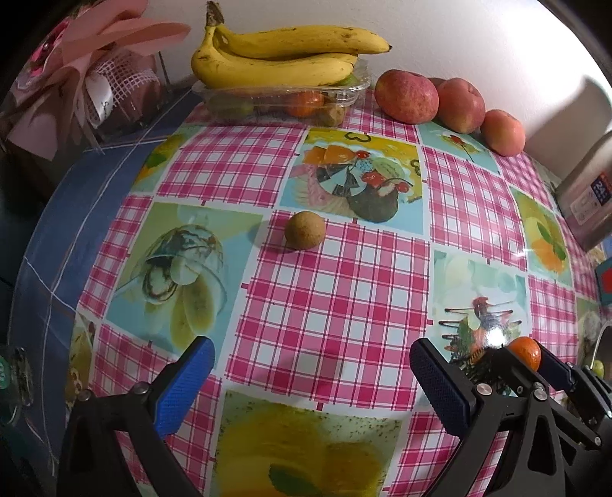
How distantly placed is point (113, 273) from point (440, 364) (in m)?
0.243

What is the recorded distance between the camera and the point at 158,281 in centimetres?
15.2

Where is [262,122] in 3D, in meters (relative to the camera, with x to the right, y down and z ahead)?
(-0.052, -0.160, 0.218)

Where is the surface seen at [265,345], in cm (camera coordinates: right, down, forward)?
(-2.8, 4.7, 13.9)

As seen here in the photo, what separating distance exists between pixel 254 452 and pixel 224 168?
22.4 cm

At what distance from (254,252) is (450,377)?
140 millimetres

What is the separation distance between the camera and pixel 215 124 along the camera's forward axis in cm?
22.3

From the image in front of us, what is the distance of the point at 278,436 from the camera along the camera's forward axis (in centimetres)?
11.7

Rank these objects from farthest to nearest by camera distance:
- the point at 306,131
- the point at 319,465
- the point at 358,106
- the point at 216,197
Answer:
the point at 358,106 → the point at 306,131 → the point at 216,197 → the point at 319,465

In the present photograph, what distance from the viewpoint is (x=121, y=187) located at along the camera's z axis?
0.191 meters

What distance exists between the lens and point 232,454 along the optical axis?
4.34 inches

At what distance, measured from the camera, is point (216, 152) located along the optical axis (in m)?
0.198

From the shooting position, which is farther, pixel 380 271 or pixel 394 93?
pixel 394 93

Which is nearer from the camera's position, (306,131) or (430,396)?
(430,396)

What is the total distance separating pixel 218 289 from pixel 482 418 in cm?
16.0

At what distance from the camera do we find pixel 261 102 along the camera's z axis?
0.191 metres

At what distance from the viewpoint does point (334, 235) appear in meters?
0.166

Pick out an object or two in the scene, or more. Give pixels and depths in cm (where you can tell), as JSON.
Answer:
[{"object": "pink wrapped bouquet", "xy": [80, 88]}, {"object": "back stand bananas", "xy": [283, 65]}, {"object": "small brown fruit", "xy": [305, 231], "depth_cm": 14.4}]
